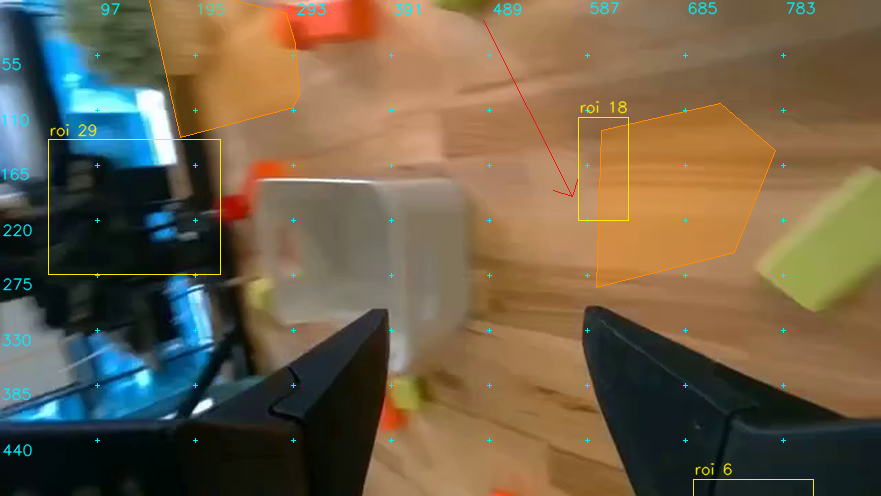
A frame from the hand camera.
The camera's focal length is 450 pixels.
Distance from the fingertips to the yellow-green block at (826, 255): one hundred eighty-nine millimetres.
